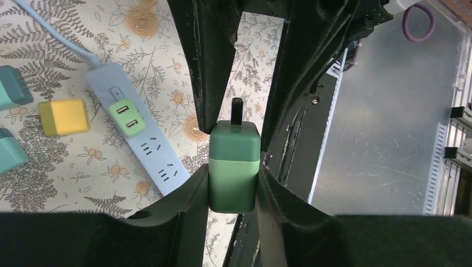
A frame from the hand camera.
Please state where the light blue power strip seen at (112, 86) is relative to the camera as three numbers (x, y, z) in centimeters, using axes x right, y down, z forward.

-15.8, -6.3, 30.0

